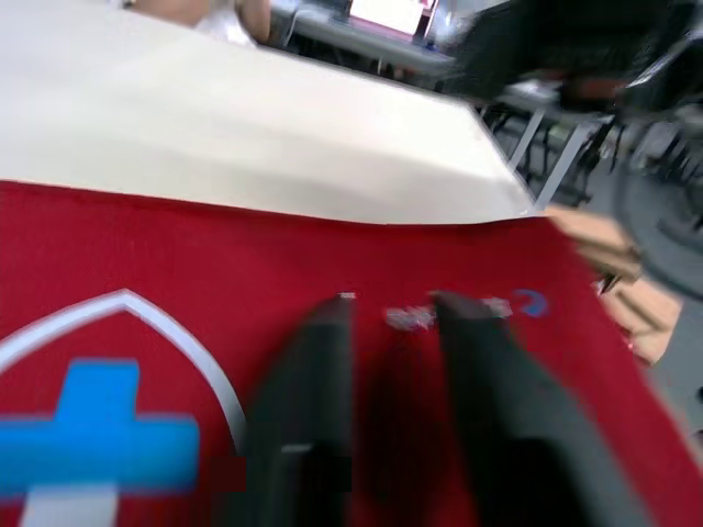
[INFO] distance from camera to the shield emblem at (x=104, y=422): 3 inches.
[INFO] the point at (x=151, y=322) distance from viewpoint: 4 inches.
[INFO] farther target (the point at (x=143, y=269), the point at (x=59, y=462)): The point at (x=143, y=269).
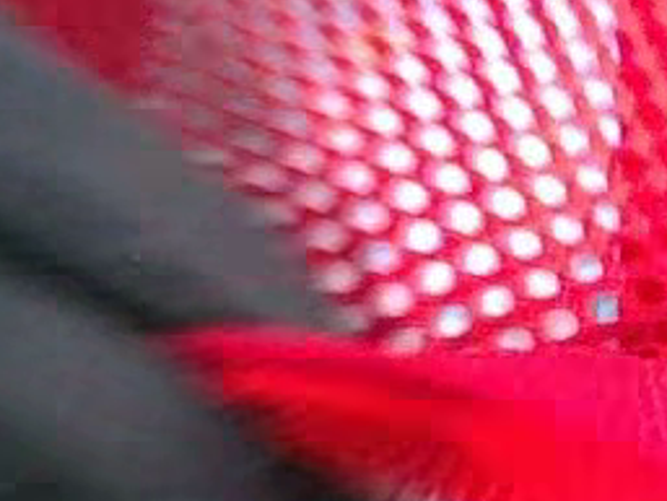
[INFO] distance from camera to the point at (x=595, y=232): 4 inches.
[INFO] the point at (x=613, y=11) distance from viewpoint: 4 inches.
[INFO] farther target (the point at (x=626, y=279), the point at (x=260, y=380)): The point at (x=626, y=279).
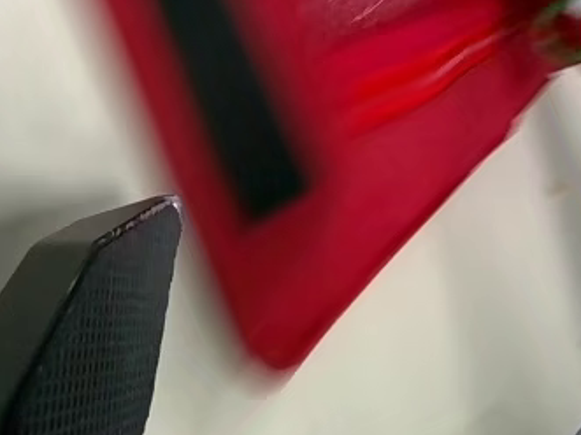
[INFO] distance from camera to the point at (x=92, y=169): 4 inches.
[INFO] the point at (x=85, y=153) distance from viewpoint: 4 inches.
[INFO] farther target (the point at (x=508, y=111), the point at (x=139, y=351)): The point at (x=508, y=111).
